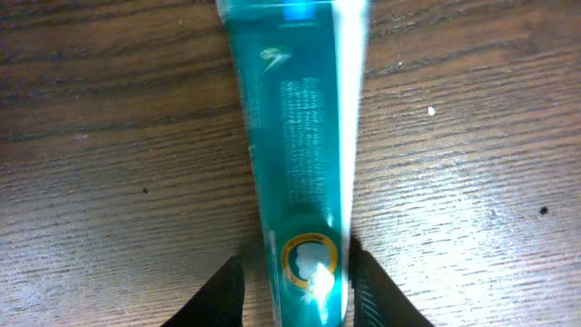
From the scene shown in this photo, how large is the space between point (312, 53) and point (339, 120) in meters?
0.018

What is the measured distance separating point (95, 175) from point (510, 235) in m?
0.133

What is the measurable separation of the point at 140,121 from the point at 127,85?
10 millimetres

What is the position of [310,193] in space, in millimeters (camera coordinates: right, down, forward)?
(6, 8, 77)

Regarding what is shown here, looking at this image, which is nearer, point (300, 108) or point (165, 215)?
point (300, 108)

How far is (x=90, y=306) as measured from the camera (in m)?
0.101

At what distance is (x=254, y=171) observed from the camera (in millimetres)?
79

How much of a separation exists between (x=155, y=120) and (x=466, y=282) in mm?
114

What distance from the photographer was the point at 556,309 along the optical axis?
104 mm

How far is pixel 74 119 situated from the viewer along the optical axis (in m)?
0.084

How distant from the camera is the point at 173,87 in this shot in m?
0.082

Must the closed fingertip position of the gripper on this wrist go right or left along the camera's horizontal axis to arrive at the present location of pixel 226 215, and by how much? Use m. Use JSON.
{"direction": "left", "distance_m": 0.019}

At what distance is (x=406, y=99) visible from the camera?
84 mm

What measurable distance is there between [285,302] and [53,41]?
9.6 cm

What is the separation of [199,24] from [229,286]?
2.70 inches

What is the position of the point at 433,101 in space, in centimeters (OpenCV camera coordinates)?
(4.2, -1.8, 8.4)

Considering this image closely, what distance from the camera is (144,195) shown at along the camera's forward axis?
9.0 centimetres

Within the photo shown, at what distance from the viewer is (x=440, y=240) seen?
0.315 feet

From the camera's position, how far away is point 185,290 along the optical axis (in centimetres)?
10.0

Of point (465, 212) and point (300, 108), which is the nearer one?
point (300, 108)

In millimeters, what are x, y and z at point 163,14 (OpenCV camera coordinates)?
(-33, -39, 77)

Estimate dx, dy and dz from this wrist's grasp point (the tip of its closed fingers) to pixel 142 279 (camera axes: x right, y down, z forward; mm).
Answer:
(-49, 4, 4)

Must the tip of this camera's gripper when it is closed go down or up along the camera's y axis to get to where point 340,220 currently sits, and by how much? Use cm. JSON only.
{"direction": "up", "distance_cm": 1.9}

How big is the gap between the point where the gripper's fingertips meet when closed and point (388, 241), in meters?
0.034
